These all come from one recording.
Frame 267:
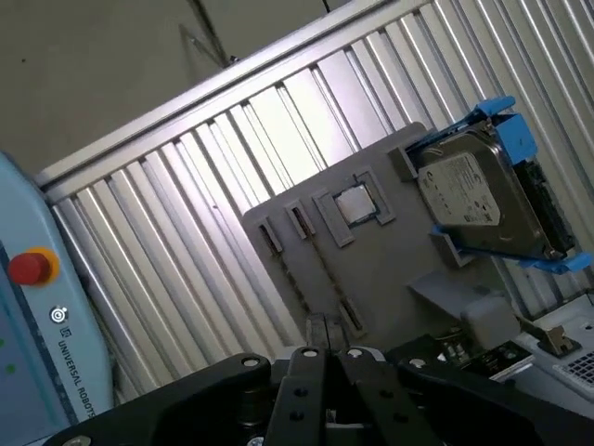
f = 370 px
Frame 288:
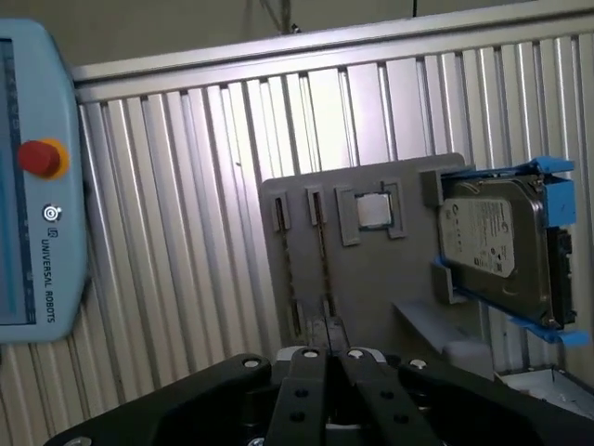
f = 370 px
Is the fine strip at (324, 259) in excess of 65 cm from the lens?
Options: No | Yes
No
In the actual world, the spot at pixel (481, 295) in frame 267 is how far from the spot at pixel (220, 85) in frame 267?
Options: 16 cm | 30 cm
30 cm
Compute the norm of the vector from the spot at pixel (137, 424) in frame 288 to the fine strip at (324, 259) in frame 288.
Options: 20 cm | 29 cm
29 cm
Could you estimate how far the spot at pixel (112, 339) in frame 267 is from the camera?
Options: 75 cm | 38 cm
38 cm
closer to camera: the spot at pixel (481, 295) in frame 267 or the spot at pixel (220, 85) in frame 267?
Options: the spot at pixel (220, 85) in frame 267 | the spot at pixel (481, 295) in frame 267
the spot at pixel (481, 295) in frame 267
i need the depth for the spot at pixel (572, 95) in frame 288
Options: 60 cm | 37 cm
37 cm
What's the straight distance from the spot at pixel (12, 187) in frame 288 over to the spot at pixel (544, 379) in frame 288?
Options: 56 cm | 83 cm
56 cm
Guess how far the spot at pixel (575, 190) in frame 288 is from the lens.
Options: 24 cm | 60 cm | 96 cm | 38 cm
38 cm
